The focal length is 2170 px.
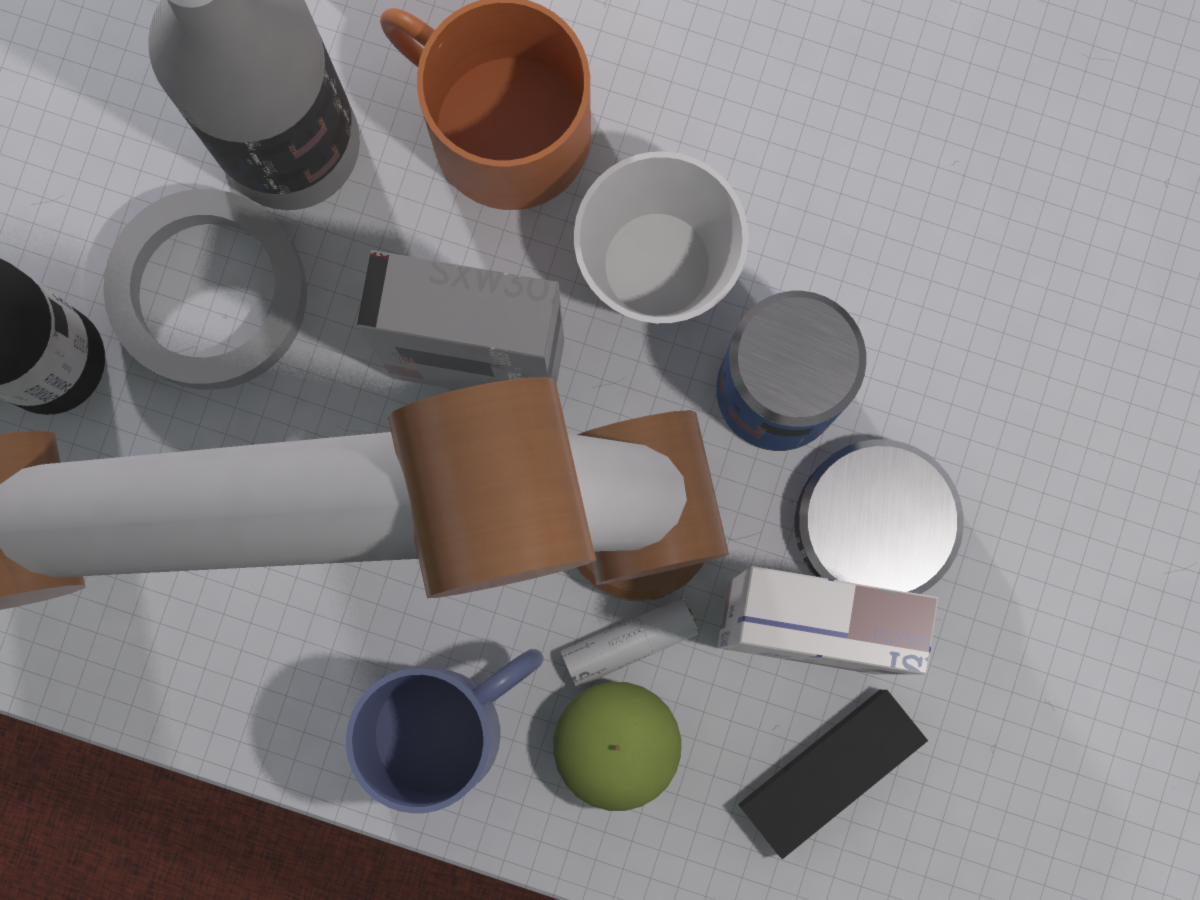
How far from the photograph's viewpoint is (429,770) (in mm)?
1135

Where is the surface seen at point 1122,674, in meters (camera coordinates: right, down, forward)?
(0.275, 0.118, 1.144)

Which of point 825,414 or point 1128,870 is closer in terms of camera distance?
point 825,414

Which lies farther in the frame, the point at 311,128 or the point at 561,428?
the point at 311,128

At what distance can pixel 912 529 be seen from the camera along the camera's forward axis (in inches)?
43.97

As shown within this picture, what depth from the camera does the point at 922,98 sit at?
1.18 m

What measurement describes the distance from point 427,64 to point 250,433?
0.727ft

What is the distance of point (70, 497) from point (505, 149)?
0.41m

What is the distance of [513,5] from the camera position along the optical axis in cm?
108.1

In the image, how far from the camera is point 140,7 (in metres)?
1.18

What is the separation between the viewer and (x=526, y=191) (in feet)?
3.70

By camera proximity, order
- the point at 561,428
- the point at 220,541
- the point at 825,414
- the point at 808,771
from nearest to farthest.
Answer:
the point at 561,428
the point at 220,541
the point at 825,414
the point at 808,771

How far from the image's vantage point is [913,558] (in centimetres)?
111.5

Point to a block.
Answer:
(833,772)

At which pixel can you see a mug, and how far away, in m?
(429, 734), 1.137 m

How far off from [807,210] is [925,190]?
2.54 inches

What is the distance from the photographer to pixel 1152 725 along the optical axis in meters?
1.14

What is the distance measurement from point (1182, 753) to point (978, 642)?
0.12 m

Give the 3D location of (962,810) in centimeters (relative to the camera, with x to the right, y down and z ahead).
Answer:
(19.0, 18.9, 113.7)
